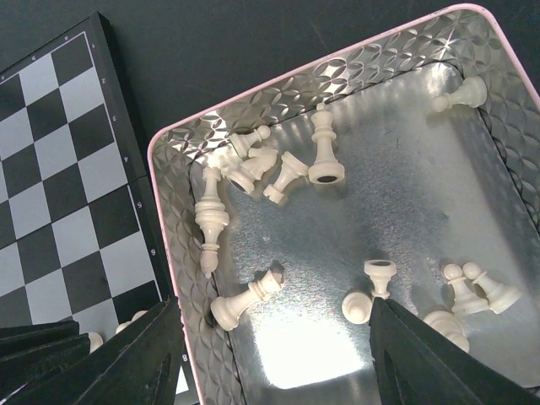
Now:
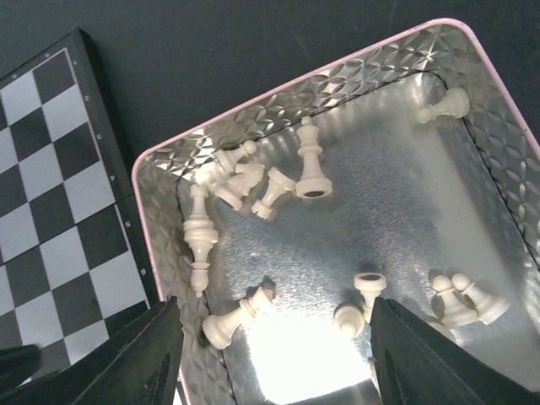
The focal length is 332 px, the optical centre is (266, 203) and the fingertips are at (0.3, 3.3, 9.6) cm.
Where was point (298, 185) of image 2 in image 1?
[311, 169]
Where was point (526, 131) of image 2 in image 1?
out of view
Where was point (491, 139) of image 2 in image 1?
[508, 128]
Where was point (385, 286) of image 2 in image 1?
[395, 272]
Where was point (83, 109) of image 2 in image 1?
[99, 91]
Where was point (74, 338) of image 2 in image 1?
[83, 316]
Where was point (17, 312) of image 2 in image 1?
[27, 288]
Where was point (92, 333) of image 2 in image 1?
[101, 311]
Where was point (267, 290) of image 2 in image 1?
[277, 274]
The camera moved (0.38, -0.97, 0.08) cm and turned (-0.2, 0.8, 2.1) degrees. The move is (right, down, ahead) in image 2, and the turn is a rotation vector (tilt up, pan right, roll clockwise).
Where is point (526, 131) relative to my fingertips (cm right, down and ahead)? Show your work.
Match in image 1: out of view, so can't triangulate
Depth by eye: about 12.8 cm
Right of the camera: about 10.2 cm
Down from the camera: about -2.8 cm
Offset = (right, down, depth) - fingertips = (10.2, -2.8, 12.8) - (0.3, 3.3, 9.6) = (9.9, -6.1, 3.2) cm
If I closed now, would that point be between the fingertips? no
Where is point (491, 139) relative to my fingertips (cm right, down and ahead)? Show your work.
Match in image 1: (508, 128)
Lens distortion: small
Corrected for the turn = (508, 128) rotated by (0.2, -0.8, -2.1) degrees = (498, 119)
Shift in y = 119 - 139 = -20 px
Pixels from centre = 119 - 203 = -84 px
Depth = (focal length * move down - pixels from centre * move ahead) / shift = (332 * (-0.97) - (-84) * 0.08) / (-20) = (-322.04 - (-6.72)) / (-20) = -315.32 / (-20) = 15.8 cm
Right of the camera: about 10.9 cm
Down from the camera: about -3.1 cm
Offset = (right, down, depth) - fingertips = (10.9, -3.1, 15.8) - (0.3, 3.3, 9.6) = (10.6, -6.4, 6.2) cm
If I closed now, would that point be between the fingertips? no
